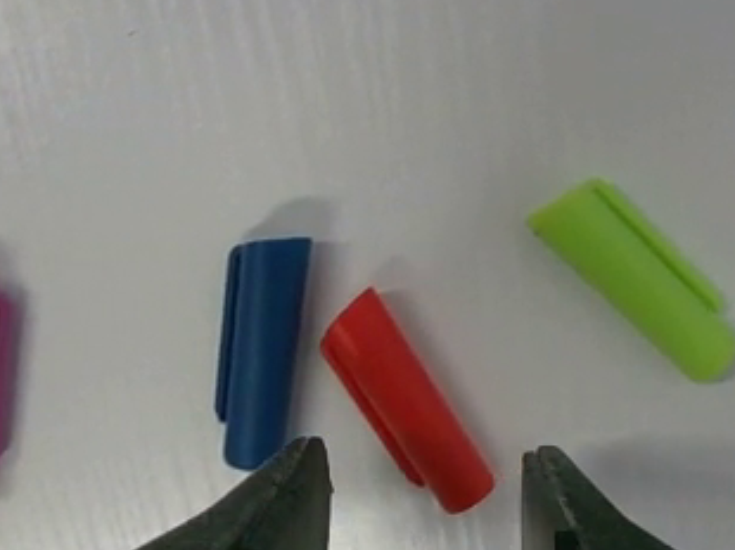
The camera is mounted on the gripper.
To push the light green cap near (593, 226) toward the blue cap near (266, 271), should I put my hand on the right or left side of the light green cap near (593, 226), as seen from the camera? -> Right.
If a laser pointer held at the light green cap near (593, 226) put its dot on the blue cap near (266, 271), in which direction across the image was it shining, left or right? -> Left.
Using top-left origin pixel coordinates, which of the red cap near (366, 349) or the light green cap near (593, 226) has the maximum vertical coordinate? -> The red cap.
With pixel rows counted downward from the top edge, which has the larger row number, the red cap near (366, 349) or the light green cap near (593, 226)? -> The red cap.
